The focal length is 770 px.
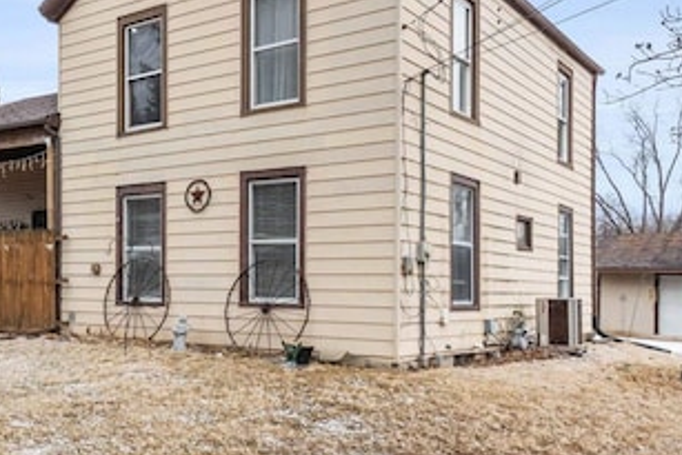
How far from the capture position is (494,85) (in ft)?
34.9

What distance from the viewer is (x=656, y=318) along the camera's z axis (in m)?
20.4

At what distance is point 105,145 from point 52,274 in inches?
79.8

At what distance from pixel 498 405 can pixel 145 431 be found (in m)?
3.09

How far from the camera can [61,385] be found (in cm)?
659

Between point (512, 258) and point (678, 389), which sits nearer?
point (678, 389)

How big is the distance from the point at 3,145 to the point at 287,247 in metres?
5.52

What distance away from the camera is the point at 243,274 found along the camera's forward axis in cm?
890

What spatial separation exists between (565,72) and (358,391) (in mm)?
8561

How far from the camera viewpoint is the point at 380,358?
8074 millimetres

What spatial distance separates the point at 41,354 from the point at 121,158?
2905mm

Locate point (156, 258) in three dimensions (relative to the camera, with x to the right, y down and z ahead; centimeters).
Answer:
(-240, 40, 969)

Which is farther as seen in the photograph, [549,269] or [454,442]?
[549,269]

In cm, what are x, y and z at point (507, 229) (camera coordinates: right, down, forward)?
(222, 3, 1095)

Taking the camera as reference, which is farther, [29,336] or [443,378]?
[29,336]

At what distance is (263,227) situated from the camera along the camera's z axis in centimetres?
891

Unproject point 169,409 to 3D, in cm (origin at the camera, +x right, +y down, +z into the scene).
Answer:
(-133, 141, 581)

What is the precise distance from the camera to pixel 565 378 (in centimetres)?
865

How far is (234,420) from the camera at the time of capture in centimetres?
560

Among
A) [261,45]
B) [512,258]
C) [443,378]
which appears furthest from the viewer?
[512,258]

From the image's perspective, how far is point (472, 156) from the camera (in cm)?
983

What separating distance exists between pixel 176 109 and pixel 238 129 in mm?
1053

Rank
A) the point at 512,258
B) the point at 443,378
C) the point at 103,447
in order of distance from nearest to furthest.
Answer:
the point at 103,447
the point at 443,378
the point at 512,258
